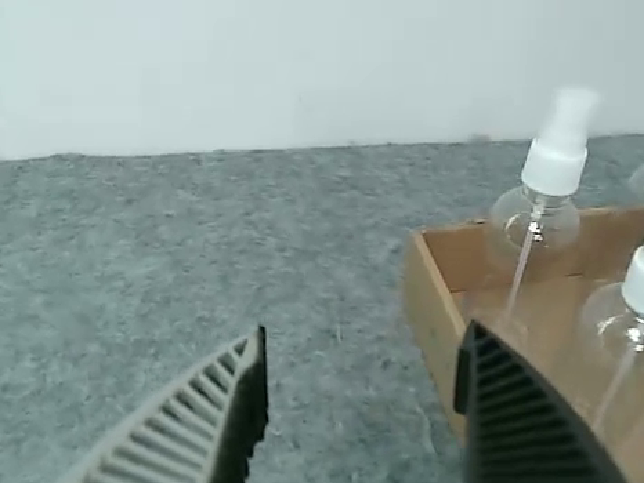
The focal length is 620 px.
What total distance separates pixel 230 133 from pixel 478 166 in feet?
0.588

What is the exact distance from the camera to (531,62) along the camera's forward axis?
1.432 ft

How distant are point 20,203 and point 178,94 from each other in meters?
0.121

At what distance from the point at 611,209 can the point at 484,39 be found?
15.3cm

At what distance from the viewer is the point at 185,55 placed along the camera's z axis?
1.313 ft

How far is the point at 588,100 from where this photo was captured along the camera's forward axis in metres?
0.233

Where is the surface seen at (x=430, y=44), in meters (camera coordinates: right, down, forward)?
(0.073, -0.132, 0.418)

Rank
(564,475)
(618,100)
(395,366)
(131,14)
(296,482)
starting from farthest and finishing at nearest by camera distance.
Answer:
1. (618,100)
2. (131,14)
3. (395,366)
4. (296,482)
5. (564,475)

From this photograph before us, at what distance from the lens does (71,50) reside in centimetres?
38.8

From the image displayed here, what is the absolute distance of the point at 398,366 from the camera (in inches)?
12.48

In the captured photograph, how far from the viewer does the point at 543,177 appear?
0.248 m

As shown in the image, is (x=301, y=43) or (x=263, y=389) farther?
(x=301, y=43)

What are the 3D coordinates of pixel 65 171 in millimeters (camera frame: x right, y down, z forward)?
(-170, -46, 420)

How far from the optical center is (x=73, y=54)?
390 mm

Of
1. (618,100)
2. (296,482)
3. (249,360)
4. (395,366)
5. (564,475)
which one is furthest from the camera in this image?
(618,100)

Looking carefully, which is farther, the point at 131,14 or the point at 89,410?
the point at 131,14

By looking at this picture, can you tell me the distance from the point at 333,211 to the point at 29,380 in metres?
0.198

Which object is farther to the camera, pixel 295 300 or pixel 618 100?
pixel 618 100

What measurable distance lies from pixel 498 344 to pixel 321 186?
0.317 metres

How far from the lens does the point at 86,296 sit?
0.344 m

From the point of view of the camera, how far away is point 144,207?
15.70 inches

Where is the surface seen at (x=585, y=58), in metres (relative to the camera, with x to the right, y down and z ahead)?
(0.187, -0.130, 0.441)
